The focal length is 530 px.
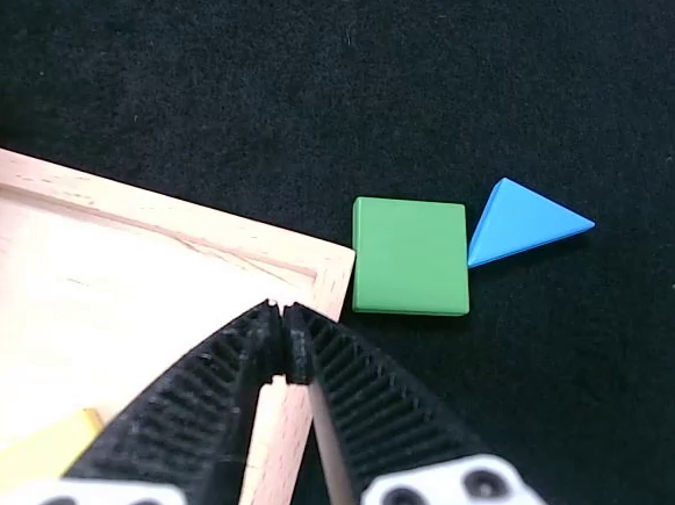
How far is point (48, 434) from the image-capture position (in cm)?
13.9

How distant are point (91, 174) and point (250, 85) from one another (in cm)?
6.0

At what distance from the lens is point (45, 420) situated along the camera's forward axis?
0.146 m

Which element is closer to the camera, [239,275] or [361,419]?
[361,419]

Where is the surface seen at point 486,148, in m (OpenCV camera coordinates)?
(0.053, -0.037, 0.188)

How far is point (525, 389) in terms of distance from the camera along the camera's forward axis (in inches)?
6.63

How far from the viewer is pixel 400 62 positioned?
191mm

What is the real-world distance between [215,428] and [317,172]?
0.106 metres

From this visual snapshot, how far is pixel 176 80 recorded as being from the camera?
177 millimetres

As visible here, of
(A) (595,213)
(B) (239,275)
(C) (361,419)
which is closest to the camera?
(C) (361,419)

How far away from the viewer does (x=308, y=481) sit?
15.2 centimetres

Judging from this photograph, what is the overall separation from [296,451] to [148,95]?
12.2cm

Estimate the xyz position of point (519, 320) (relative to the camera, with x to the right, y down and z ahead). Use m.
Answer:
(0.059, 0.022, 0.174)

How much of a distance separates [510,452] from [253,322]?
0.094m

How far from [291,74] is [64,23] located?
0.078m

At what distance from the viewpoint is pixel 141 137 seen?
170 millimetres

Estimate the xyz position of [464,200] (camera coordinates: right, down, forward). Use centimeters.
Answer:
(4.3, -1.8, 18.2)

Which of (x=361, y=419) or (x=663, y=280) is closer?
(x=361, y=419)

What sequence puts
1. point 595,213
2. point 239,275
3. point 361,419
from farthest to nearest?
point 595,213, point 239,275, point 361,419

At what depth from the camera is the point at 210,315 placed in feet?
0.520

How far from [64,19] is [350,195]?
0.114m

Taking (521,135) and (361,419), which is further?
(521,135)

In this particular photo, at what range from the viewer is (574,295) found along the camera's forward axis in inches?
7.04
